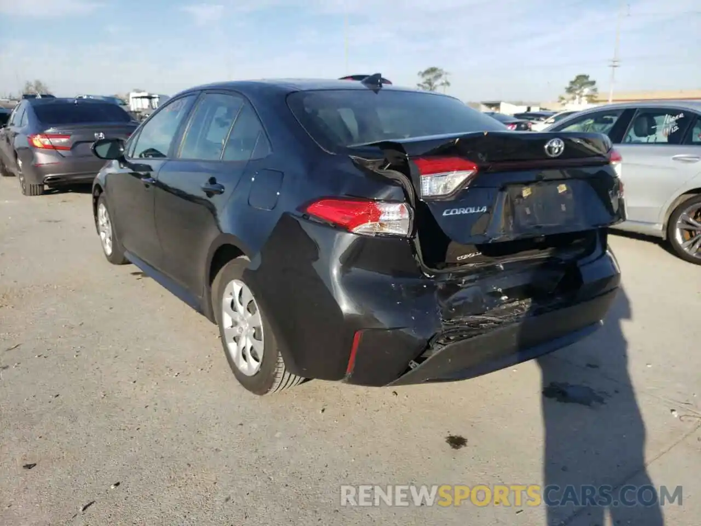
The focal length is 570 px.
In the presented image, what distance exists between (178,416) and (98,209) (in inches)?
130

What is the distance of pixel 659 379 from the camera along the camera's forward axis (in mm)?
3336

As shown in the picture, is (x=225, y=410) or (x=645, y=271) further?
(x=645, y=271)

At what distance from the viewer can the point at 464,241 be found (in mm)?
2426

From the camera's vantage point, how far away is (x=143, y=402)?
3098 mm

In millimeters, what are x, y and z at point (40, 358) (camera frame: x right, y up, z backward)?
(-1963, -602, -3611)

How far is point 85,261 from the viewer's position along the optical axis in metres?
5.75

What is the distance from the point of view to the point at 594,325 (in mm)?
3049

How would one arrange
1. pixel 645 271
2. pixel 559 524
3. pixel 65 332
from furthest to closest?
1. pixel 645 271
2. pixel 65 332
3. pixel 559 524

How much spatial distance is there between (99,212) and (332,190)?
12.9 feet

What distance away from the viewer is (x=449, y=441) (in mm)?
2742

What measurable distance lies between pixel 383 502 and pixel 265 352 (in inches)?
37.0

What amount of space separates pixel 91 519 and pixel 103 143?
3.25 m

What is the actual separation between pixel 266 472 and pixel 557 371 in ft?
6.08

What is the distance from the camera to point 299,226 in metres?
2.52

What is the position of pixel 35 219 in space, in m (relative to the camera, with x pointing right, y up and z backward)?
(-4.40, 0.61, -7.95)

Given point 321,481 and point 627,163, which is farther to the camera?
point 627,163

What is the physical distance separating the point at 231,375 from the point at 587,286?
80.6 inches

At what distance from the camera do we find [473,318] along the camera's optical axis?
8.27 feet

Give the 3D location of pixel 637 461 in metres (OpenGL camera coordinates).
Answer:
(1.30, -0.90, -2.58)

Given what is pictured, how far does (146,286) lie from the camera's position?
495cm

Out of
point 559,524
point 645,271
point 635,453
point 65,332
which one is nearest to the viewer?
point 559,524

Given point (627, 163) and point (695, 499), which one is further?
point (627, 163)
